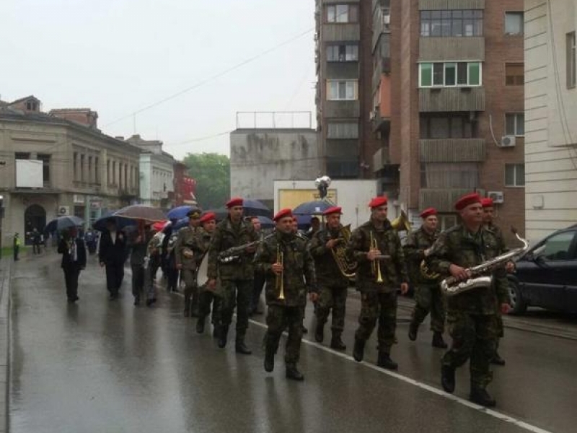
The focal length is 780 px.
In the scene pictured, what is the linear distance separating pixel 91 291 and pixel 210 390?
1228cm

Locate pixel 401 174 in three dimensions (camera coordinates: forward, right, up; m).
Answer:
(39.88, 5.80, 2.17)

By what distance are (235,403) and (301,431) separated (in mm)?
1163

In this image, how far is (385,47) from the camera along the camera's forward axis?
40219 mm

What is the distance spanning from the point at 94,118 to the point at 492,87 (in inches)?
1733

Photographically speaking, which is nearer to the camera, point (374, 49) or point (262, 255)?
point (262, 255)

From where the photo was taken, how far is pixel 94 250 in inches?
1806

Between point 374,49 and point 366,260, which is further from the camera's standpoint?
point 374,49

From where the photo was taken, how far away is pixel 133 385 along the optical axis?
8.17 meters

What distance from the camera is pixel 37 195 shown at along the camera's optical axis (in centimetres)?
5681

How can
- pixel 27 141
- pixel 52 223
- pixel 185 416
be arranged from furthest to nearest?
pixel 27 141
pixel 52 223
pixel 185 416

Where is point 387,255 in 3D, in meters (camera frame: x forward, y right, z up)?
(8.80, 1.13, -0.45)

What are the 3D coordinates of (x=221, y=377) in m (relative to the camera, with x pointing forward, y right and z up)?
(8.47, -0.73, -1.75)

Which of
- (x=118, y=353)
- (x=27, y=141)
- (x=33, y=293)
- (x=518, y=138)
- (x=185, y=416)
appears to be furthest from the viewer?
(x=27, y=141)

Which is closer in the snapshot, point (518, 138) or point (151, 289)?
point (151, 289)

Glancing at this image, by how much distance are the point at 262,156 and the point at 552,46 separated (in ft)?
117

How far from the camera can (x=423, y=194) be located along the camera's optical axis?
36750mm

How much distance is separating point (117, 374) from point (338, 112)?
42.2 meters

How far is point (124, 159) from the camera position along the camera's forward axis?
74.2 meters

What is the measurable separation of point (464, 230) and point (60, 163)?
54.3 metres

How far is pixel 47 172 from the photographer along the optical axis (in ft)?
190

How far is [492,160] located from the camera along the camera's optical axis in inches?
1473

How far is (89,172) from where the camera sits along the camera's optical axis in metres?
64.5
